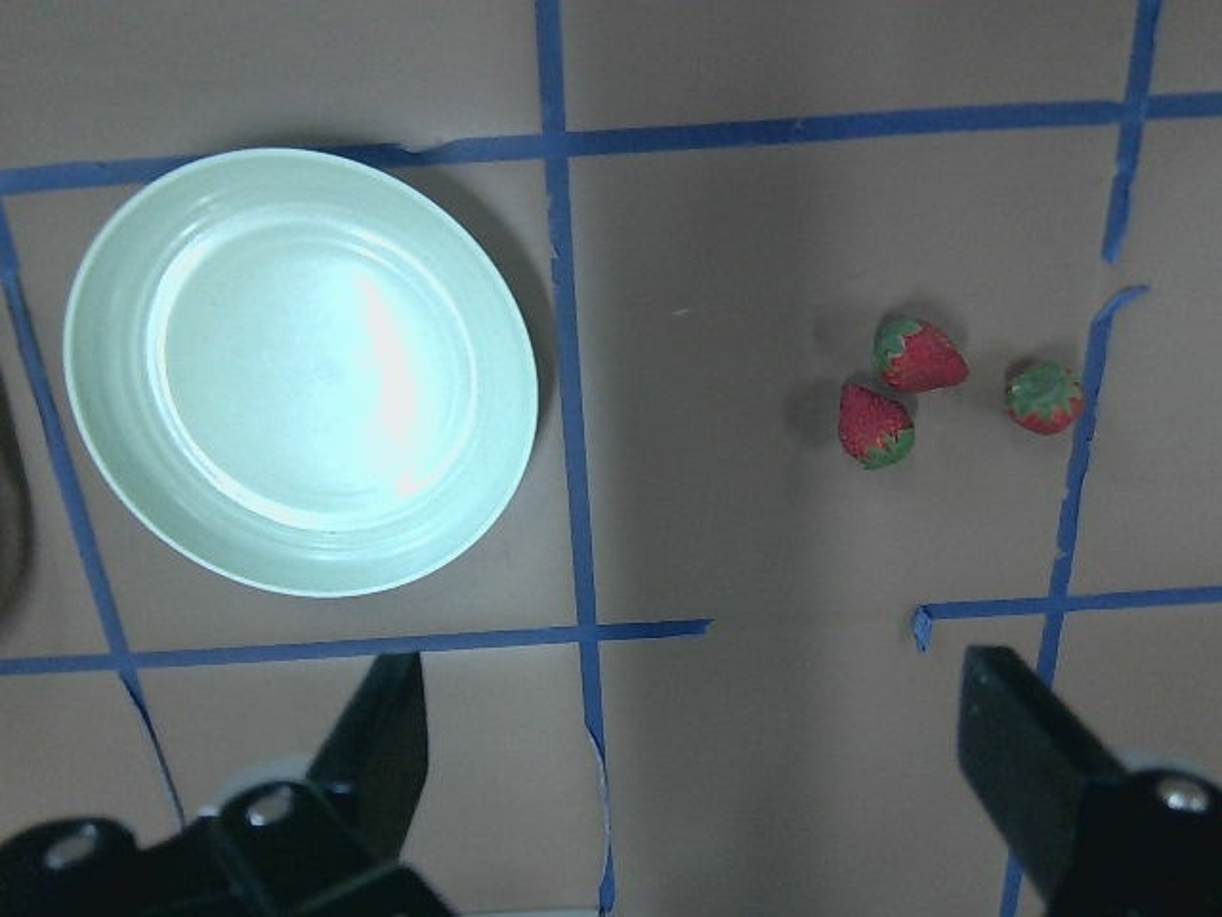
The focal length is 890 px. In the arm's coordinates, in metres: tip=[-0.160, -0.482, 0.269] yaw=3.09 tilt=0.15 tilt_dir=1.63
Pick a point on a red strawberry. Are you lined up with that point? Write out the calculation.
Red strawberry: pixel (919, 358)
Going straight down, the gripper lands at: (654, 341)
Offset right in the image ≈ 0.111 m
Offset up in the image ≈ -0.004 m
Image right, in the arm's axes = (cos(yaw), sin(yaw)) = (cos(3.09), sin(3.09)) = (-0.999, 0.052)
Image up, in the arm's axes = (-sin(yaw), cos(yaw)) = (-0.052, -0.999)
Move = offset right × image right + offset up × image up = 0.111 × (-0.999, 0.052) + (-0.004) × (-0.052, -0.999) = (-0.111, 0.010) m
New position = tip + move = (-0.160, -0.482) + (-0.111, 0.010) = (-0.271, -0.472) m
Distance to move = √((-0.111)² + 0.010²) = 0.111 m
Lined up (within 0.02 m)? 0.111 ≥ 0.02, so no
